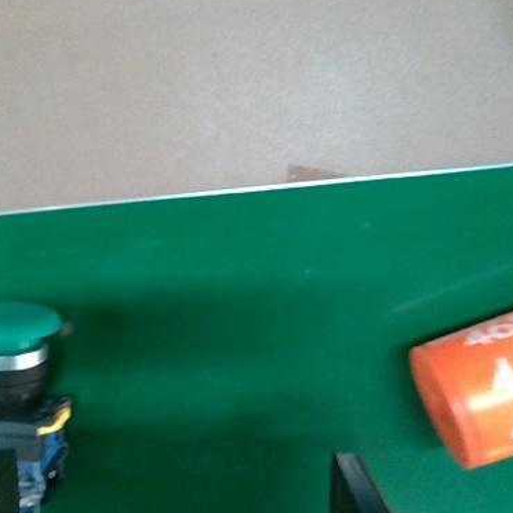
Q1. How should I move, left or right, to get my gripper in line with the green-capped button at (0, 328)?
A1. The green-capped button at (0, 328)? left.

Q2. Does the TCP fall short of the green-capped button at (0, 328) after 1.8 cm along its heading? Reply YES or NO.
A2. YES

